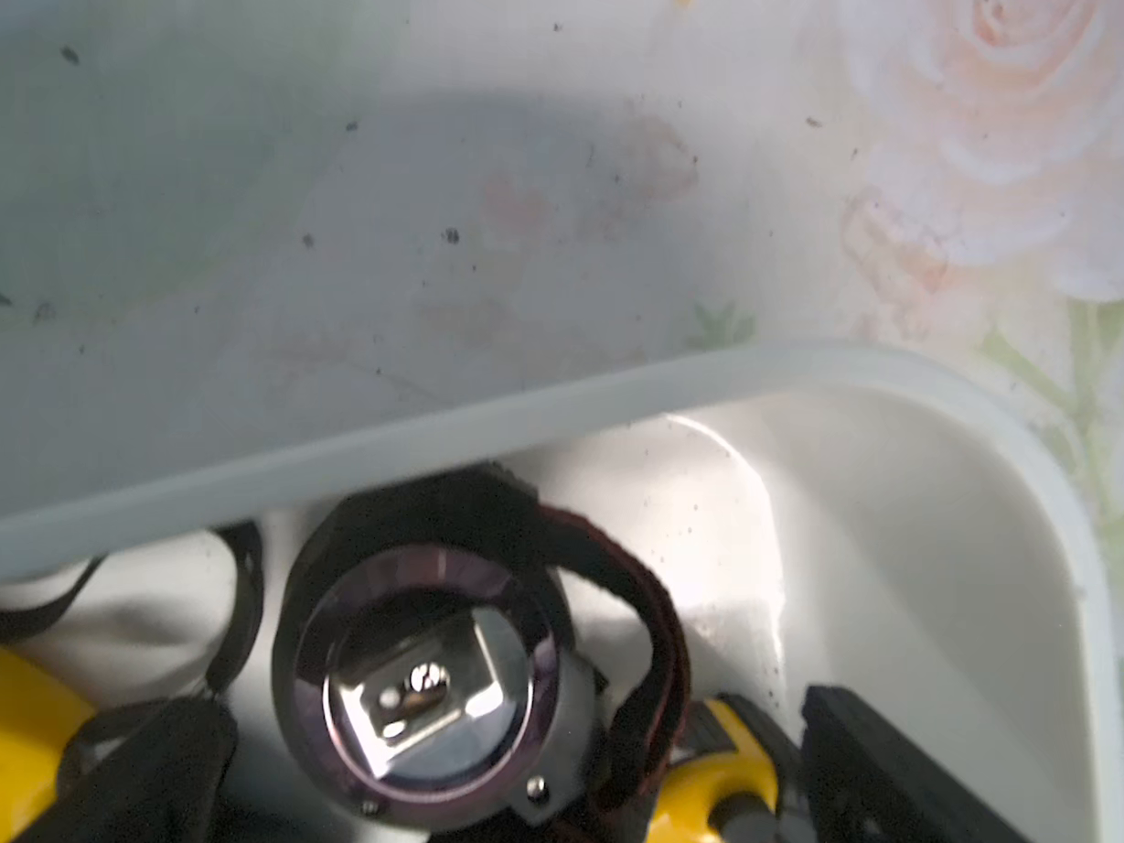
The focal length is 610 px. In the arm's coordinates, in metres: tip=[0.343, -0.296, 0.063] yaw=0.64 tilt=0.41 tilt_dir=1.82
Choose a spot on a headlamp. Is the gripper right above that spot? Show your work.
Headlamp: pixel (428, 697)
Where the gripper would land: (498, 663)
Error right in the image ≈ -0.012 m
Error up in the image ≈ -0.005 m
Image right, in the arm's axes = (cos(yaw), sin(yaw)) = (cos(0.64), sin(0.64)) = (0.802, 0.597)
Image up, in the arm's axes = (-sin(yaw), cos(yaw)) = (-0.597, 0.802)
Move = error right × image right + error up × image up = -0.012 × (0.802, 0.597) + (-0.005) × (-0.597, 0.802) = (-0.007, -0.011) m
Target = tip + move = (0.343, -0.296) + (-0.007, -0.011) = (0.336, -0.307) m
Length of the move = √((-0.007)² + (-0.011)²) = 0.013 m
Lined up (within 0.02 m)? 0.013 < 0.02, so yes
